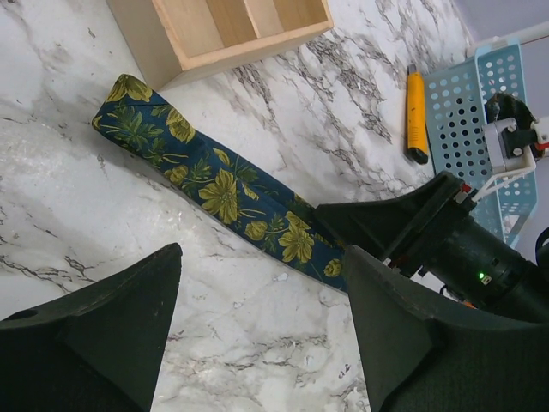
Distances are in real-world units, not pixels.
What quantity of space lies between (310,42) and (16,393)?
36.4 centimetres

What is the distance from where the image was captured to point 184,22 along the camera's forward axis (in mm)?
255

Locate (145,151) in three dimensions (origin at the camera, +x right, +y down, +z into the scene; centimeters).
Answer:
(-8.4, -3.7, 21.2)

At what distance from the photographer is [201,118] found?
0.876 ft

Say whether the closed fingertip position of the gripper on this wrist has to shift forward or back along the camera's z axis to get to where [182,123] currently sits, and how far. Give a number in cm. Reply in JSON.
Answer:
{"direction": "forward", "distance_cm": 6.5}

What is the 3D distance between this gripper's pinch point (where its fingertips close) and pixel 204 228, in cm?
13.0

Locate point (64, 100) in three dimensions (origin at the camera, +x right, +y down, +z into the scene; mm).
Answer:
(-132, -68, 207)

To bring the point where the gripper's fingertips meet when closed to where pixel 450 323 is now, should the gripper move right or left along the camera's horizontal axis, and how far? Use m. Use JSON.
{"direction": "right", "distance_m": 0.041}

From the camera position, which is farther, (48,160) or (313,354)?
(313,354)

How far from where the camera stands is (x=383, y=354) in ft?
0.32

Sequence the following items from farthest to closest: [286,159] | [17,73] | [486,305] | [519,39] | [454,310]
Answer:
[519,39] → [286,159] → [486,305] → [17,73] → [454,310]

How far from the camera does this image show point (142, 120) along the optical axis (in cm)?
19.8

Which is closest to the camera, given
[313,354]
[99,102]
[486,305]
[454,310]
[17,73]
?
[454,310]

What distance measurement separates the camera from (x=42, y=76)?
0.655 ft

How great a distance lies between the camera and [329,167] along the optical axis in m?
0.37

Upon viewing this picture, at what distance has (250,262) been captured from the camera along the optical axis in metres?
0.30

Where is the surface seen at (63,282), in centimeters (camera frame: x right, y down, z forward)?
(-13.2, 4.5, 20.6)

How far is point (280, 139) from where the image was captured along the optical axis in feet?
1.05

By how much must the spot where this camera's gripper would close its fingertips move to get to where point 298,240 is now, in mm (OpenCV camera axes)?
(26, 10, 165)

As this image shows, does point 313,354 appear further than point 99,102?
Yes

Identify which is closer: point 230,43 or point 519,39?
point 230,43

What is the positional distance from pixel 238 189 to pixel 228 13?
0.14 meters

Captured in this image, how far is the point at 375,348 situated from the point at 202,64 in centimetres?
18.8

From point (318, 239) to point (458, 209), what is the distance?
0.417ft

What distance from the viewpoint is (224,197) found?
0.27 metres

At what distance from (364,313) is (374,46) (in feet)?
1.32

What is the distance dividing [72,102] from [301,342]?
0.28 m
